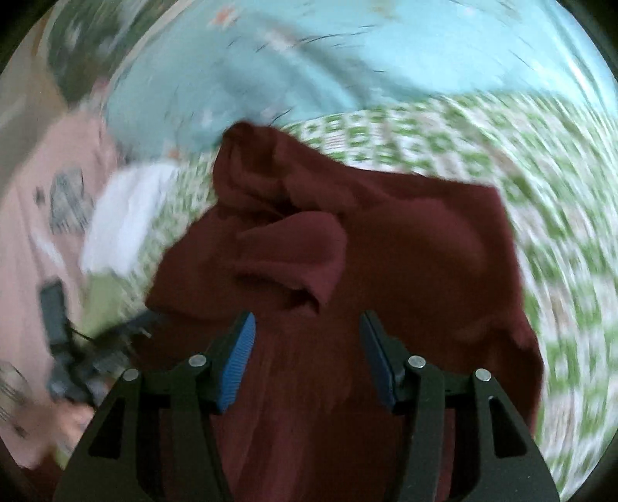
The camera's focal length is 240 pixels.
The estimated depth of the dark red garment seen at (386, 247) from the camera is 22 cm.
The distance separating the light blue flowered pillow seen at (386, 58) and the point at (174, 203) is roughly 54 cm.
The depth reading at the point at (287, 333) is 22 cm.
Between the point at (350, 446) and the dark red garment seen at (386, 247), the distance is 18 cm.
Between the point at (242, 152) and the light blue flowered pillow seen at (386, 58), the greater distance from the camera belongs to the point at (242, 152).
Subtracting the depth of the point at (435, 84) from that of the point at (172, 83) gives 8 cm.
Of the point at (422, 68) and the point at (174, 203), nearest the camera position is the point at (422, 68).
